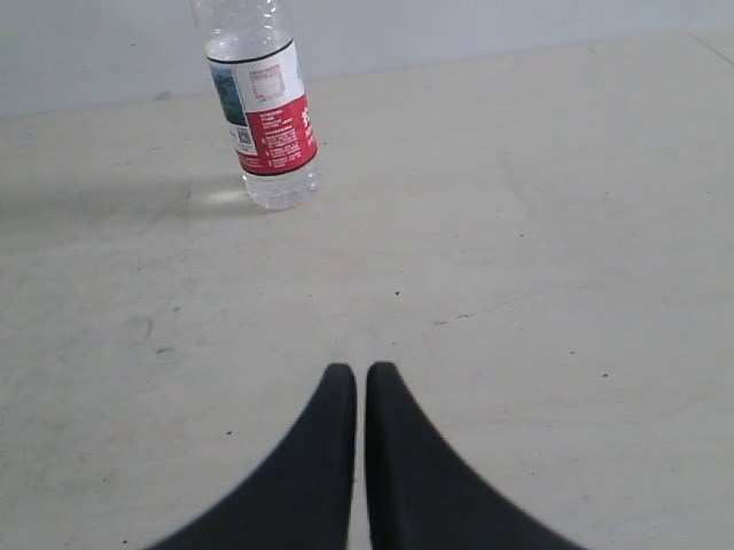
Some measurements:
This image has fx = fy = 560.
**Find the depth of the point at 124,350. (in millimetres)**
352

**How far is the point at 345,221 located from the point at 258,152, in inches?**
3.2

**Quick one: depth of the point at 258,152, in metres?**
0.399

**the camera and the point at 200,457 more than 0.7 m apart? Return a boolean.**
False

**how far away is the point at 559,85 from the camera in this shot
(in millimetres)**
566

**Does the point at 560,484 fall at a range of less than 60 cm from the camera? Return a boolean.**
True

